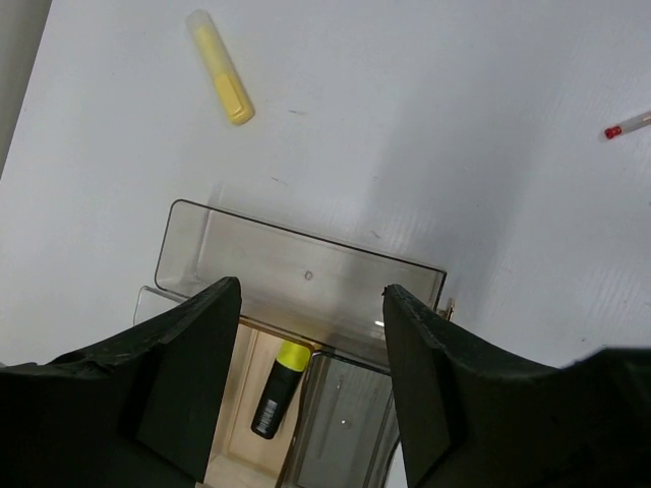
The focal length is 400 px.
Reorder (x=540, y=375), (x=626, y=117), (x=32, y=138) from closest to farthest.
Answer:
(x=540, y=375) < (x=626, y=117) < (x=32, y=138)

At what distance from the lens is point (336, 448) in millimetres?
356

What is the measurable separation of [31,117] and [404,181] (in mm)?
416

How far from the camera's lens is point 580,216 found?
0.310 meters

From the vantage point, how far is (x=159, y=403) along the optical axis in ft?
0.264

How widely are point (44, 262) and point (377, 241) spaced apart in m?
0.368

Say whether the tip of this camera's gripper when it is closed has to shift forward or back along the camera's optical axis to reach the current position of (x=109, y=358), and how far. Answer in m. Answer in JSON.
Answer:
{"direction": "back", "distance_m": 0.074}

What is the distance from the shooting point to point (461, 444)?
0.063m

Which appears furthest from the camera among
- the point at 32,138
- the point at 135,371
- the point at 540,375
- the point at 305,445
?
the point at 32,138

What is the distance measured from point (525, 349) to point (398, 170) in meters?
0.180

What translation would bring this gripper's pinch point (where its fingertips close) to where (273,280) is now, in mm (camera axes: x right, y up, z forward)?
(-43, -13, 223)

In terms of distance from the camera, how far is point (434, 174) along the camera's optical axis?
336 millimetres

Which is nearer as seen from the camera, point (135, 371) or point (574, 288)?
point (135, 371)

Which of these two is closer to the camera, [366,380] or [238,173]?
[366,380]

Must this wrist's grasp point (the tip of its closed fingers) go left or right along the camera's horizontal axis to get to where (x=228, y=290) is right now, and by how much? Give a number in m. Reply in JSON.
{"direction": "left", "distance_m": 0.027}

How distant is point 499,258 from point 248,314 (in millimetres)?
227

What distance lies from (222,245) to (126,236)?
0.361ft

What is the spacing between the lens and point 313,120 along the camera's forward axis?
0.361m

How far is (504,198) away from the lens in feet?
1.061

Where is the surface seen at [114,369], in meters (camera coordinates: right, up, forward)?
(-0.036, -0.021, 0.068)

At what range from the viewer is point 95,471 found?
64 mm

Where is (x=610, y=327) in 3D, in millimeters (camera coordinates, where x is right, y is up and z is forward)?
(221, -62, 306)

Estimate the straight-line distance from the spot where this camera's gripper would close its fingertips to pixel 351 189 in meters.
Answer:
0.217

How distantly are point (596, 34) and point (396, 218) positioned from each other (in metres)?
0.208

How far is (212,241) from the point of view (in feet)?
1.268

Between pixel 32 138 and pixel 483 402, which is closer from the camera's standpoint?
pixel 483 402

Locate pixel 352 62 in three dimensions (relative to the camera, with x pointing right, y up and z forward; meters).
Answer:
(0.024, 0.164, 0.352)
